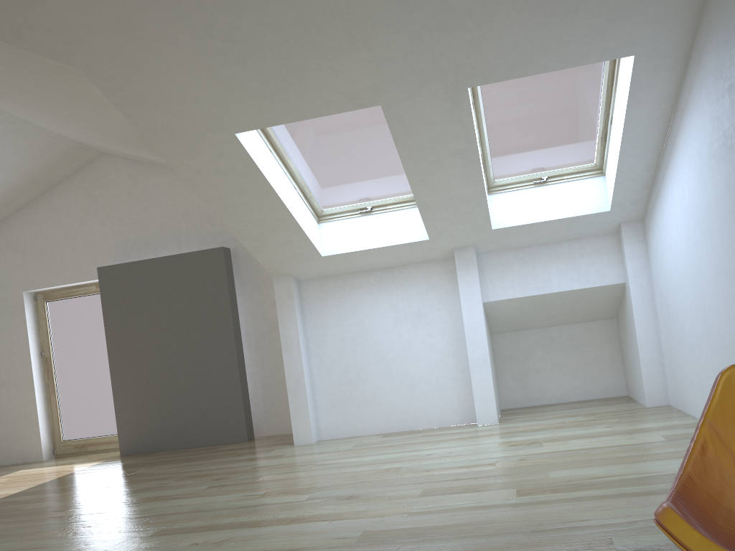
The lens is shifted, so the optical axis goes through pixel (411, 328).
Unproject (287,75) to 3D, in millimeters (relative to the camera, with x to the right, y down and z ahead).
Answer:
(-773, -1575, 3969)

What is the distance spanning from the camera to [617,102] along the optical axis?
471 cm

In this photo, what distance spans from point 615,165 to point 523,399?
2858mm

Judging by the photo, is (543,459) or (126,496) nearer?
(543,459)

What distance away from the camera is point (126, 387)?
24.5ft

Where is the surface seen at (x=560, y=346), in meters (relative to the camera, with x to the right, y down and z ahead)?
(1.62, 0.20, 6.96)

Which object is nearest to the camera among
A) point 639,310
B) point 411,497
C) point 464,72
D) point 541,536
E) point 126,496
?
point 541,536

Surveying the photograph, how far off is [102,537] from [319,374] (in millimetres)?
3061

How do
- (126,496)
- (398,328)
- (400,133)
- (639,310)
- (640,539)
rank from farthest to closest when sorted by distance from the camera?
(398,328)
(639,310)
(126,496)
(400,133)
(640,539)

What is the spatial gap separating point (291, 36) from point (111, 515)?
3.28m

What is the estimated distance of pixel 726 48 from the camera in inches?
135

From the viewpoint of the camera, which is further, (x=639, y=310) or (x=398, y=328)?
(x=398, y=328)

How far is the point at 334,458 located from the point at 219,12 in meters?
3.39

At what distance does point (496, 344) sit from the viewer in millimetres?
7077

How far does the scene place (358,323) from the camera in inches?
255

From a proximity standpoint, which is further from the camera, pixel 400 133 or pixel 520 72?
pixel 400 133

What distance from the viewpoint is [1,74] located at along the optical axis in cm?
452

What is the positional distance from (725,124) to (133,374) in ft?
21.6

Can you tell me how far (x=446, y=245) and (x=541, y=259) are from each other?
943 millimetres

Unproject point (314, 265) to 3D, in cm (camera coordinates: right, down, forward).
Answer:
(-96, -62, 628)

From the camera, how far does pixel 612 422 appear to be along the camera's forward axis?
527cm

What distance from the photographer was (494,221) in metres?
5.85

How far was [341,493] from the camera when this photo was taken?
4.02 metres
